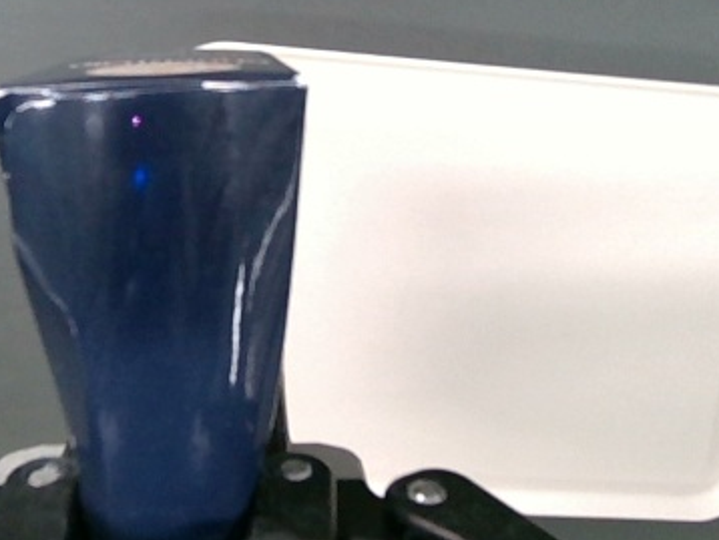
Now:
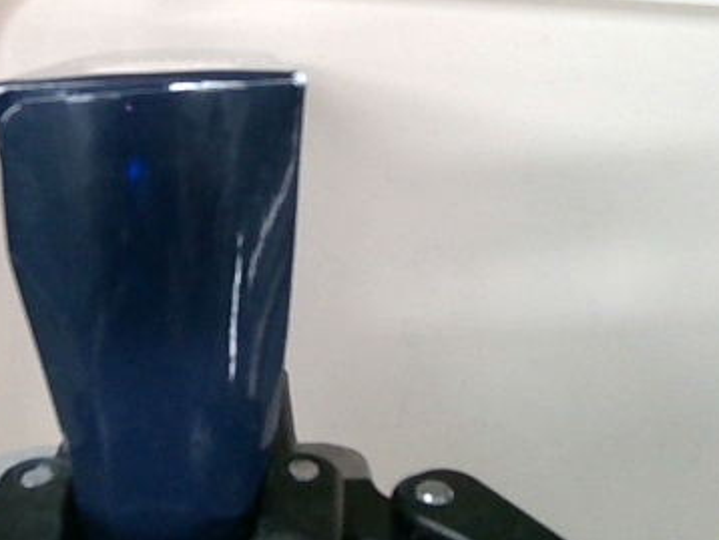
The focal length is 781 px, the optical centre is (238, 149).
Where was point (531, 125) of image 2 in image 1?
[471, 140]
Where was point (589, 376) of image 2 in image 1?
[502, 283]
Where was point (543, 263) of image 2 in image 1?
[476, 218]
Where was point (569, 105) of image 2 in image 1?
[492, 129]
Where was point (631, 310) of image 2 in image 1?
[526, 245]
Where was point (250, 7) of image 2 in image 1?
[316, 71]
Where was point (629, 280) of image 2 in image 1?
[525, 228]
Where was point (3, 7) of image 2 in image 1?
hidden
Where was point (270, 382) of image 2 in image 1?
on the gripper
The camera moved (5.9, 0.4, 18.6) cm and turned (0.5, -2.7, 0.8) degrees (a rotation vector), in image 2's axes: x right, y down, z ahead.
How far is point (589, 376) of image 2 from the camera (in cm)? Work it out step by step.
Same point in image 1: (502, 283)
Lens distortion: small
Corrected for the turn = (502, 283) rotated by (-0.5, 2.7, -0.8) degrees = (546, 288)
Disparity in y = 288 - 376 = -88 px
Pixels from centre = 288 - 149 = 139 px
Depth = (focal length × move down - pixels from centre × move ahead) / disparity = (781 × 0.4 - 139 × 18.6) / (-88) = (312.4 - 2585.4) / (-88) = -2273 / (-88) = 25.8 cm
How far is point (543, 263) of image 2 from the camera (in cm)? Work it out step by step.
Same point in image 1: (476, 218)
Lens distortion: small
Corrected for the turn = (476, 218) rotated by (-0.5, 2.7, -0.8) degrees = (518, 222)
Disparity in y = 222 - 263 = -41 px
Pixels from centre = 222 - 149 = 73 px
Depth = (focal length × move down - pixels from centre × move ahead) / disparity = (781 × 0.4 - 73 × 18.6) / (-41) = (312.4 - 1357.8) / (-41) = -1045.4 / (-41) = 25.5 cm
